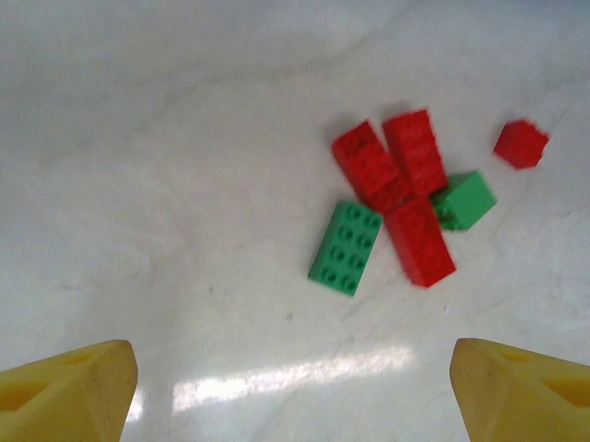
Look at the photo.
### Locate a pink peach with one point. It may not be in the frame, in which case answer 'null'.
null

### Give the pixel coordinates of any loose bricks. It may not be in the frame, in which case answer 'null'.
410,230

